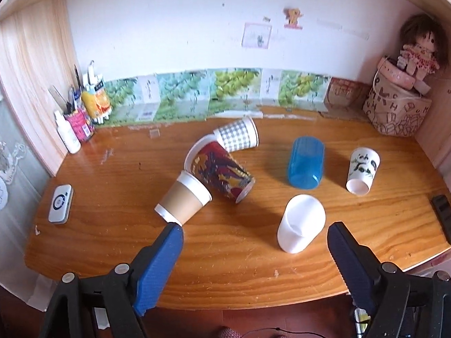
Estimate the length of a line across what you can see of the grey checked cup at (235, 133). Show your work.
Actual span: about 6.1 cm
Opposite edges: (231, 123), (242, 149)
Apparent span = sqrt((242 - 231)^2 + (149 - 123)^2) = 28 px
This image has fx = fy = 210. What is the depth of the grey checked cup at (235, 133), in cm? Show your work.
Depth = focal length * actual span / apparent span = 210 * 6.1 / 28 = 45.8 cm
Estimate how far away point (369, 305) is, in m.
0.054
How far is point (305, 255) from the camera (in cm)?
32.6
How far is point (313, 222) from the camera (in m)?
0.275
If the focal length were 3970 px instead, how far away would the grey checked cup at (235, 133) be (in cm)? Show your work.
Depth = focal length * actual span / apparent span = 3970 * 6.1 / 28 = 864.9 cm
